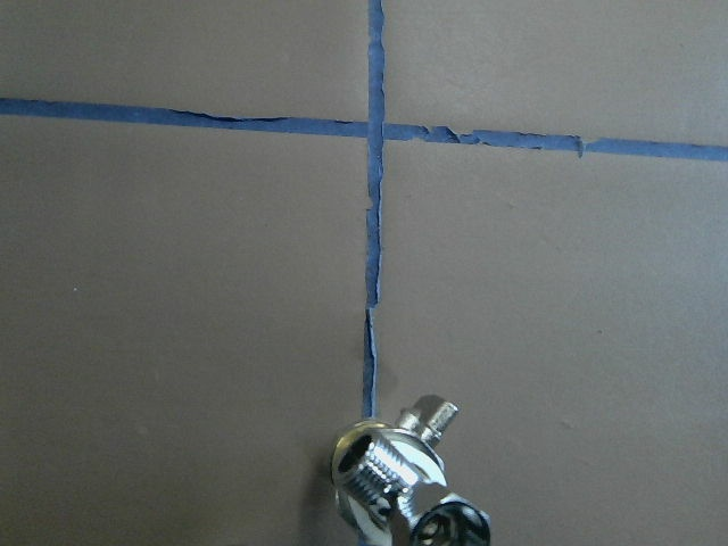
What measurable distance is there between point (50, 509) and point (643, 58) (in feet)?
1.407

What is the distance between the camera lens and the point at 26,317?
27.1cm

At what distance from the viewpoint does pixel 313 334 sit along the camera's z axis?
28.5 cm

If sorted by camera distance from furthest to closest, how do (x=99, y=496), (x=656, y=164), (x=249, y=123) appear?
(x=656, y=164) → (x=249, y=123) → (x=99, y=496)

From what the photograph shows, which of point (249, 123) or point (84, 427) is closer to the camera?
point (84, 427)

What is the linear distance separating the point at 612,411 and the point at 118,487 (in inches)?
10.41

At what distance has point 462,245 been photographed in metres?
0.303

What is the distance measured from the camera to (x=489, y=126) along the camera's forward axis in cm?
32.0

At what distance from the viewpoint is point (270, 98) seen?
0.308 metres

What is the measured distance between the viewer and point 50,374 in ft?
0.876

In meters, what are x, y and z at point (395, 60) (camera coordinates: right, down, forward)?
(0.018, -0.129, 0.321)

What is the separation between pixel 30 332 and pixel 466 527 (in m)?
0.233

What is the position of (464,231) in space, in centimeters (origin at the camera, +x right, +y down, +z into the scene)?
(5.8, -2.3, 30.5)

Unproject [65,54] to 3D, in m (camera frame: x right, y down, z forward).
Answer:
(-0.172, -0.125, 0.300)

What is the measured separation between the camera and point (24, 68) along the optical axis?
0.296 metres

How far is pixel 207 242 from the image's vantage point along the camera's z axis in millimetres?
288

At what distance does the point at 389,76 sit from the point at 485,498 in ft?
0.809

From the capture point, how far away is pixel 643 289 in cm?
31.0

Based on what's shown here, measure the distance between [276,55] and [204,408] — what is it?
20.7 cm

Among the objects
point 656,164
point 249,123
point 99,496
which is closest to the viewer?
point 99,496

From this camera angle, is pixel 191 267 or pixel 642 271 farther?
pixel 642 271

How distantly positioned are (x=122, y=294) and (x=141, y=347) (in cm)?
3.0
